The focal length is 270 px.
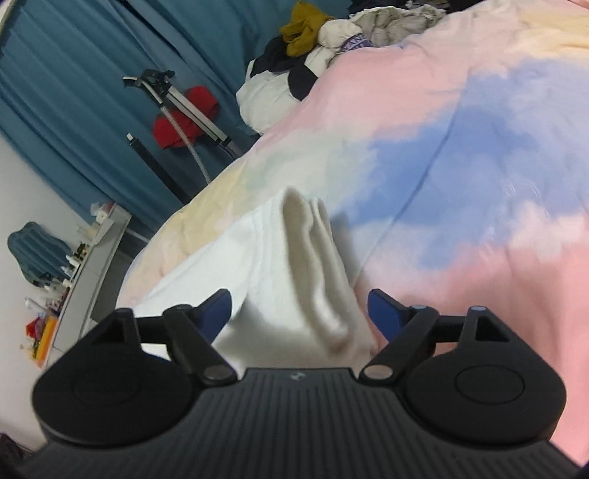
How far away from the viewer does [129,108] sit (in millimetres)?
1299

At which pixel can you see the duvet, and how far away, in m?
(478, 165), 0.220 m

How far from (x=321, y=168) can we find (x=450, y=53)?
296 mm

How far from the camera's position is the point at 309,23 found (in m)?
0.887

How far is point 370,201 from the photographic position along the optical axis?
0.282 metres

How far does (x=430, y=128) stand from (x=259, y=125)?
2.878ft

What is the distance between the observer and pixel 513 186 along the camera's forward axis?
7.43 inches

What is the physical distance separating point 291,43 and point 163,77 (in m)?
0.597

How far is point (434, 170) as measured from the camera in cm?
25.0

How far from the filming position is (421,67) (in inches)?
13.20

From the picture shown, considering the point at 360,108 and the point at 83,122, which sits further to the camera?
the point at 83,122

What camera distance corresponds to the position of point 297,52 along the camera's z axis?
3.061 ft

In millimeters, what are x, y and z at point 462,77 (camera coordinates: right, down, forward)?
(225, -220, 282)

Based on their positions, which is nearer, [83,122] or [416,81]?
[416,81]

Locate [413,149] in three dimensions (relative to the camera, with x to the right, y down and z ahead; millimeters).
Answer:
(128, -98, 279)

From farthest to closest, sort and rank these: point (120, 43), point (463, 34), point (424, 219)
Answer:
1. point (120, 43)
2. point (463, 34)
3. point (424, 219)

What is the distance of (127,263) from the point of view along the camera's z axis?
1.900 meters

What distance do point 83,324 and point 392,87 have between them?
1.610 metres
